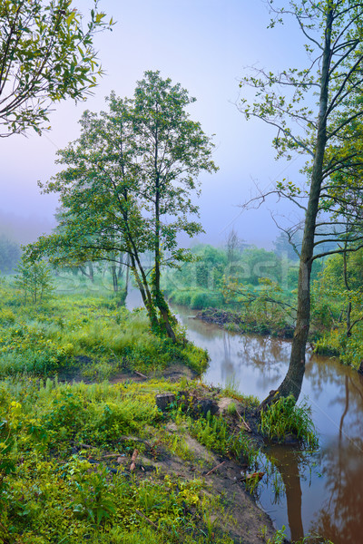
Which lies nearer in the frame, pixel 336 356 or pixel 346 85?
pixel 346 85

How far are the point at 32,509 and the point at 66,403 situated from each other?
2295mm

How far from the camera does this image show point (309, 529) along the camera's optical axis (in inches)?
207

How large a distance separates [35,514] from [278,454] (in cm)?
535

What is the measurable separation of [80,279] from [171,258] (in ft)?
97.6

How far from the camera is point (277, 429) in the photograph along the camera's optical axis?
7.41 metres

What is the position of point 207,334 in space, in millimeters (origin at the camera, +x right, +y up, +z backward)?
(1596, -3836, -19438)

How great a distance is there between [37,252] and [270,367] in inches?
419

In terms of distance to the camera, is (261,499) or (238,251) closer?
(261,499)

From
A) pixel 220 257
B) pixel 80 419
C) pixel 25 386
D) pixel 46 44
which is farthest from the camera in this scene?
pixel 220 257

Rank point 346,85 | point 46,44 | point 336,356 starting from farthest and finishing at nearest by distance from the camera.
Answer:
point 336,356 > point 346,85 > point 46,44

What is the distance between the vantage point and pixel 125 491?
14.0 feet

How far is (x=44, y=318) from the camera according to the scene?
14.2m

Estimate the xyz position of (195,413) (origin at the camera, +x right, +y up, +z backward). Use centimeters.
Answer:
(34, -344, -762)

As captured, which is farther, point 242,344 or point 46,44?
point 242,344

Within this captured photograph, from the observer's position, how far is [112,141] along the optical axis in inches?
466

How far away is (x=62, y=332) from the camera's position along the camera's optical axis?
12.0 meters

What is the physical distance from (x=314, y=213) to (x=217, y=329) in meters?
14.0

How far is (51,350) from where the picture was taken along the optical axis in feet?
31.9

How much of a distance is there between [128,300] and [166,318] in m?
26.7

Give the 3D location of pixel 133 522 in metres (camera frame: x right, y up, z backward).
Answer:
(-0.58, -3.06, -3.84)

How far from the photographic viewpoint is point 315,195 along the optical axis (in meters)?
7.41

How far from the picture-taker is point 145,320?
15.3 meters
